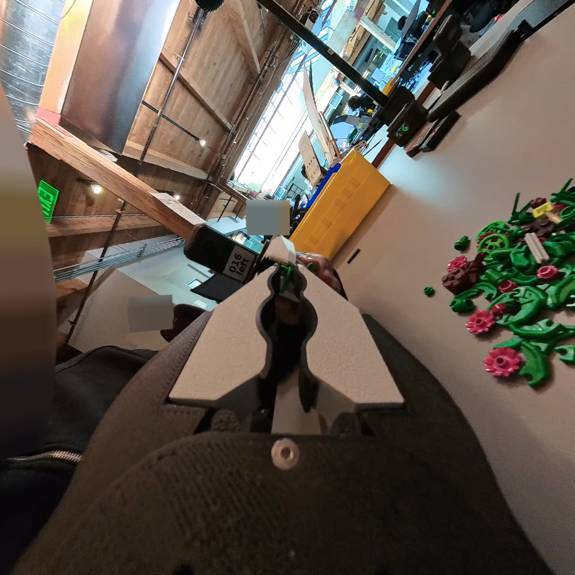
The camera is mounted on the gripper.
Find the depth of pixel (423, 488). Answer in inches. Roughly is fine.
2 inches
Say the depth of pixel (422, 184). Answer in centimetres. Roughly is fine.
34 centimetres
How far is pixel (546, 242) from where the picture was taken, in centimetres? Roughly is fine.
12 centimetres
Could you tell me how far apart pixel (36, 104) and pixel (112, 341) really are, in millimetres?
3243 millimetres
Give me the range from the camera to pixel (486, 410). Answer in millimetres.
113 millimetres
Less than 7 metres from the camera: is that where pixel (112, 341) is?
Yes
